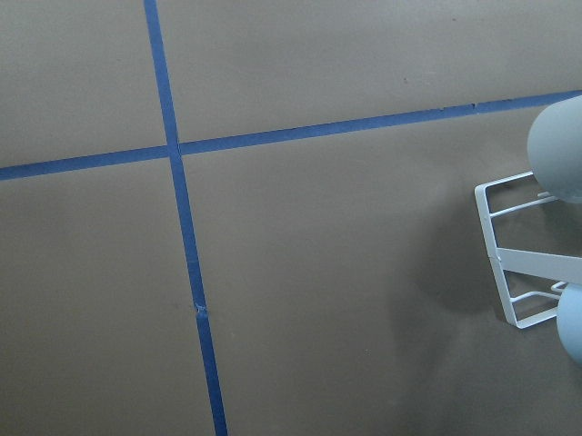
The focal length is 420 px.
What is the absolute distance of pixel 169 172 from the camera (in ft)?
1.14

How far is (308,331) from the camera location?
0.36 m

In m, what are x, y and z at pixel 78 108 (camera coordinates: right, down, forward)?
(-0.171, -0.090, 0.340)

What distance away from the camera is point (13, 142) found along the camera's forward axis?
33.4 cm

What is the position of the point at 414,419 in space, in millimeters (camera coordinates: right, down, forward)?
(109, 177, 375)

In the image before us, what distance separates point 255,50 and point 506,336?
0.34 m

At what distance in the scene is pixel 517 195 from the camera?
0.39m

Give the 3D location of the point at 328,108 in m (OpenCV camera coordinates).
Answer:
(0.032, -0.097, 0.365)

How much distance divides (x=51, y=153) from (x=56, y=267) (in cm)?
9.2

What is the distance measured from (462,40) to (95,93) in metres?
0.32

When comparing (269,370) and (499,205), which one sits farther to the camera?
(499,205)

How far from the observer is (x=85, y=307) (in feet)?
1.12

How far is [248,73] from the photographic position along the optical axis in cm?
35.6

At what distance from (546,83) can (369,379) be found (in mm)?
314

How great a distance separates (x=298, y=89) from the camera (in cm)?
36.1

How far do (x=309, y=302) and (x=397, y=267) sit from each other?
84 millimetres

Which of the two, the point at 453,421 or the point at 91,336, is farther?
the point at 453,421

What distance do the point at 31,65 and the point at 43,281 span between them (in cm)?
17.2

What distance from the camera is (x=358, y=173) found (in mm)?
368

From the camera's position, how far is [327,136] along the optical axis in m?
0.36
